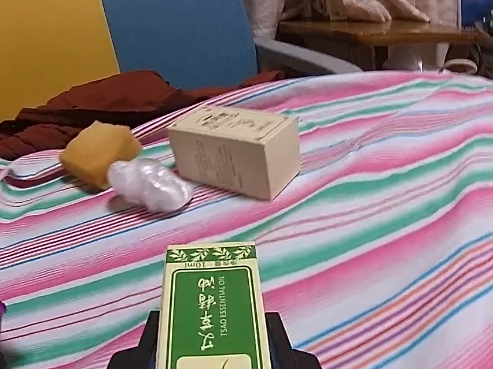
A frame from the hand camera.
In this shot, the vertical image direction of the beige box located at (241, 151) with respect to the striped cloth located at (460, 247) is up.
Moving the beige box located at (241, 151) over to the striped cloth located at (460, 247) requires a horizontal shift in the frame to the right.
